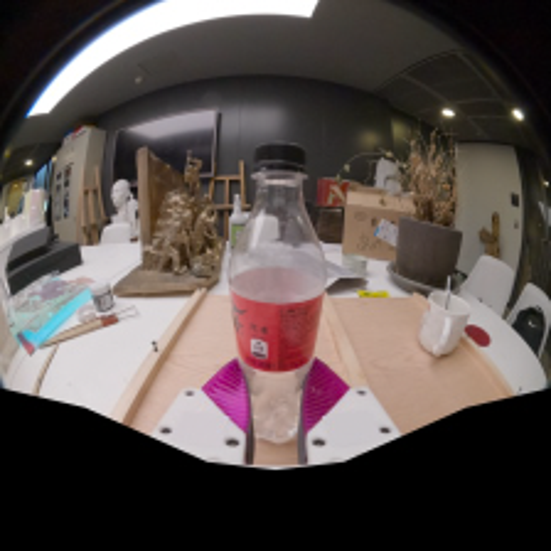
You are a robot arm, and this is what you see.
how much behind the point at (357, 271) is the point at (97, 222)
[a] 95 inches [b] 53 inches
-> b
Compared with the point at (325, 151), is the point at (355, 301) closer to the camera?
[a] Yes [b] No
-> a
What distance separates the point at (156, 129) from the camera?
[a] 74 inches [b] 125 inches [c] 43 inches
-> a
What distance is the point at (124, 338) from the camera at?
[a] 51 inches [b] 12 inches [c] 24 inches
-> b
Find the distance between the point at (279, 200) and the camera.
[a] 3 inches [b] 7 inches
-> a
